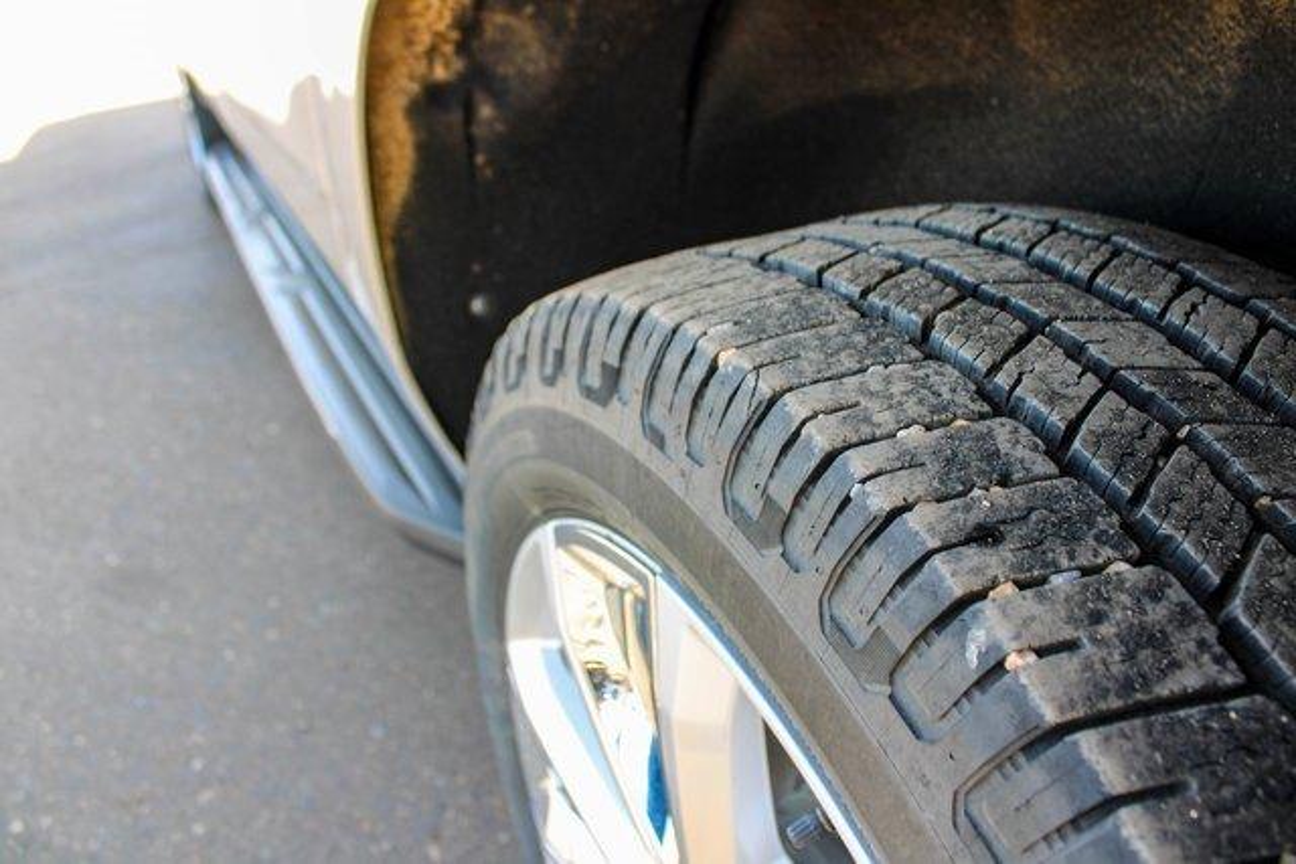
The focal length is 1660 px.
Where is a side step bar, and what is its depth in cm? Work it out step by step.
Location: (337, 359)
Edges: (203, 136), (458, 557)
Size in the image = sqrt((458 - 203)**2 + (557 - 136)**2) = 492 px
Actual size ~ 85.0 cm
Distance from the camera = focal length * actual size / size in the image = 1660 * 85.0 / 492 = 286.8 cm
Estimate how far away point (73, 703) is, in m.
2.589
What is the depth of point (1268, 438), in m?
1.491
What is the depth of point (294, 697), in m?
2.587
